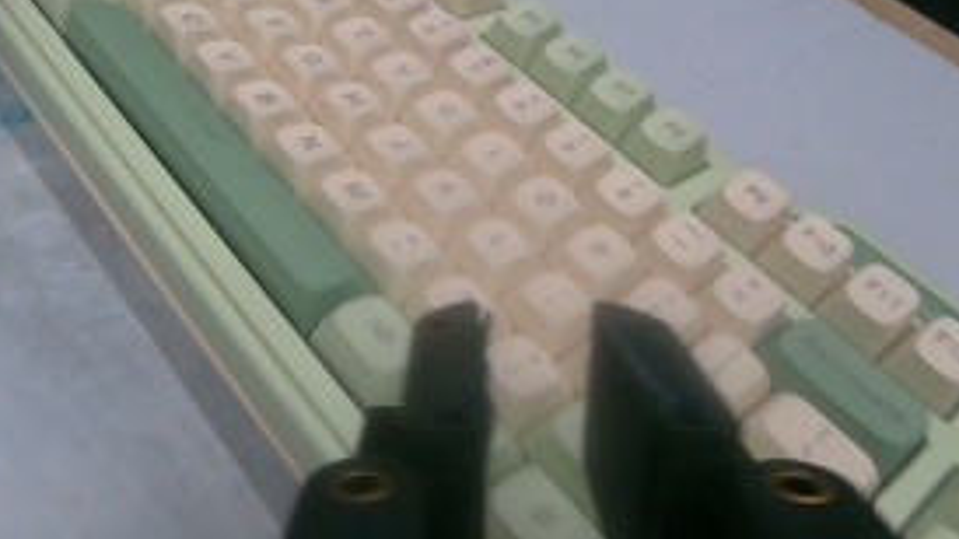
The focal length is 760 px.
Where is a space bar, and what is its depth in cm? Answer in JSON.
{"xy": [309, 274], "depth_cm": 15.3}
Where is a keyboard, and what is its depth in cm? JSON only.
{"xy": [365, 148], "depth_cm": 18.2}
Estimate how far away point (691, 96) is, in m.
0.29
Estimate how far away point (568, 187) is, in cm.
18.8
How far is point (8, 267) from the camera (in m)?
0.17
